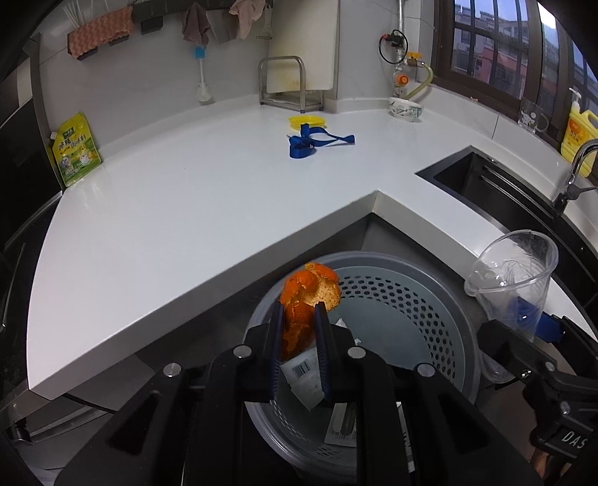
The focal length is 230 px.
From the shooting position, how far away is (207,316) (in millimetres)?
219

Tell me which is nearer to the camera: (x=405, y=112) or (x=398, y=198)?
(x=398, y=198)

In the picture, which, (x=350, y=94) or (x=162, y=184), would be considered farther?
(x=350, y=94)

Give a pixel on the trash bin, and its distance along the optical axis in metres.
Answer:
(460, 337), 0.213 metres

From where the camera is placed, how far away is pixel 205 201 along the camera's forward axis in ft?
0.817

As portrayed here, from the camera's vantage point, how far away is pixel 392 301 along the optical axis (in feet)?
1.034

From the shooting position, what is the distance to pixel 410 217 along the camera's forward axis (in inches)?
9.71

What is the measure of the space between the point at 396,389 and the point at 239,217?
20.6 cm

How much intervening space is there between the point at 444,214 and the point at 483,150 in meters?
0.518

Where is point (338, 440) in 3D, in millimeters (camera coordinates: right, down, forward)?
(50, 246, 219)

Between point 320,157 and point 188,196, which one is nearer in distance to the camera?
point 188,196

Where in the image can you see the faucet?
(576, 168)

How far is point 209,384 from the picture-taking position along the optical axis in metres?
0.059

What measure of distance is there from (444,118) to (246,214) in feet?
2.472

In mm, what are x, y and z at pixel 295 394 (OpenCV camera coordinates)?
(-5, 221, 304)

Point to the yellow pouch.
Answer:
(75, 153)

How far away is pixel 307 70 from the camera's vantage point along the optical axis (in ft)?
1.474

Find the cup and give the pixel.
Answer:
(512, 284)

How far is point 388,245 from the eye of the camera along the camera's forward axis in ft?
1.046

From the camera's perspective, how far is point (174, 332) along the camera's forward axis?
201 mm

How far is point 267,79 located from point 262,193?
1.884 ft
